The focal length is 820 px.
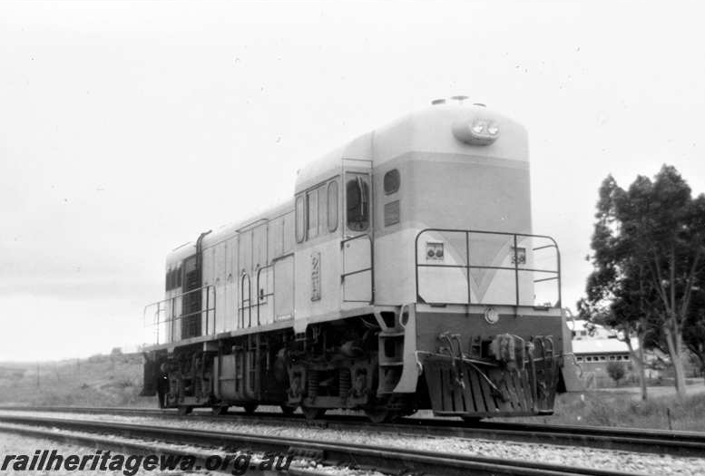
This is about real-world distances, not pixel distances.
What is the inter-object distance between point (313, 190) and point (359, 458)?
576 centimetres

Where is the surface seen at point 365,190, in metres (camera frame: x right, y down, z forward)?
(0.19, -0.70, 12.07)

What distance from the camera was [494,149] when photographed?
471 inches

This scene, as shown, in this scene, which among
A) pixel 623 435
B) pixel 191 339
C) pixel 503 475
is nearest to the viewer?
pixel 503 475

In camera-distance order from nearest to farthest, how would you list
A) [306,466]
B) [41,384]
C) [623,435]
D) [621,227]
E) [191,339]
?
[306,466] < [623,435] < [191,339] < [621,227] < [41,384]

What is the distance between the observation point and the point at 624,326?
88.1 feet

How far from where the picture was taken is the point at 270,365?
1447cm

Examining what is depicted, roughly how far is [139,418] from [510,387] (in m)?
10.5

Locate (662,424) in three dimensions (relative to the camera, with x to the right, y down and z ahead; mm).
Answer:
(5301, 3193, 13926)

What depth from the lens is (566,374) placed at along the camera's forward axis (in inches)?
441

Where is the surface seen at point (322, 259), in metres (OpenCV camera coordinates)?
(-0.45, 0.33, 12.24)

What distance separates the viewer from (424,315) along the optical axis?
10.5m

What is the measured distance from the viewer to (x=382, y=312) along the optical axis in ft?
36.0

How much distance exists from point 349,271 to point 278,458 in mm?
3782

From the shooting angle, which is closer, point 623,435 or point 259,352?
point 623,435

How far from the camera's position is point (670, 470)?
718 centimetres

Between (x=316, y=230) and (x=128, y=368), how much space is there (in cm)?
4445

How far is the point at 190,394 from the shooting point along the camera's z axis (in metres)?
17.9

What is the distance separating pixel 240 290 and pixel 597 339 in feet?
213

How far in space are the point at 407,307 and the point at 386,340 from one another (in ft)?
2.07

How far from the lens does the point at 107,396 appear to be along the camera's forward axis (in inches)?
1354

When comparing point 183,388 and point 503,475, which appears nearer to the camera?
point 503,475

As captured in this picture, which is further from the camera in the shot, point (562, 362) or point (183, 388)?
point (183, 388)
